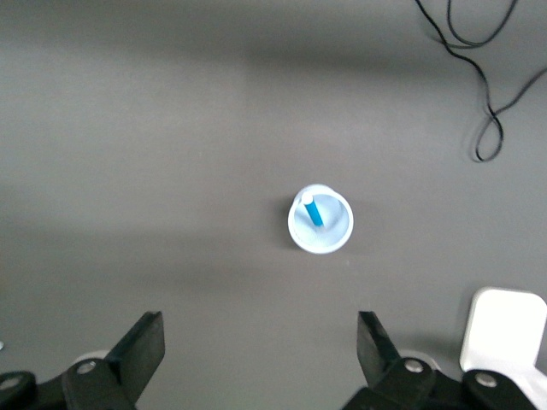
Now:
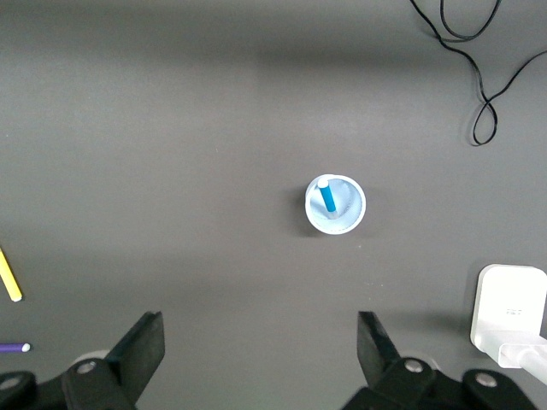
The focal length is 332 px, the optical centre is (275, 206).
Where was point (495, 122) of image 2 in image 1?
[500, 138]
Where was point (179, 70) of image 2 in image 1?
[164, 66]
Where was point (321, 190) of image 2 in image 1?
[306, 205]
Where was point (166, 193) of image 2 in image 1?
[146, 196]
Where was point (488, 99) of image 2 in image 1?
[494, 112]
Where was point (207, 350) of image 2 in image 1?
[183, 360]
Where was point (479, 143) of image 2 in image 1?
[482, 160]
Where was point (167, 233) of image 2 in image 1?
[146, 238]
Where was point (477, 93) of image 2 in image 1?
[483, 105]
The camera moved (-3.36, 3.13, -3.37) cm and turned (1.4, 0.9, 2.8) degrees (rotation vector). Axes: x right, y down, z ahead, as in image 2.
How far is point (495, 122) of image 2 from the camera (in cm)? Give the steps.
Match in image 1: (500, 138)
Lens distortion: small
Corrected for the turn = (500, 138) rotated by (-1.4, -0.9, -2.8) degrees = (488, 136)
Disparity in y = 136 - 122 = 14 px
Pixels from centre = 136 - 206 = -70 px
Depth = (focal length × move down - pixels from centre × move ahead) / disparity = (332 × 3.13 - (-70) × (-3.37)) / 14 = (1039.16 - 235.9) / 14 = 803.26 / 14 = 57.4 cm
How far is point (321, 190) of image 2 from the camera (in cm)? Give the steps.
Match in image 1: (306, 205)
Lens distortion: small
Corrected for the turn = (306, 205) rotated by (-1.4, -0.9, -2.8) degrees = (301, 212)
Disparity in y = 212 - 190 = 22 px
Pixels from centre = 212 - 206 = 6 px
Depth = (focal length × move down - pixels from centre × move ahead) / disparity = (332 × 3.13 - 6 × (-3.37)) / 22 = (1039.16 - (-20.22)) / 22 = 1059.38 / 22 = 48.2 cm
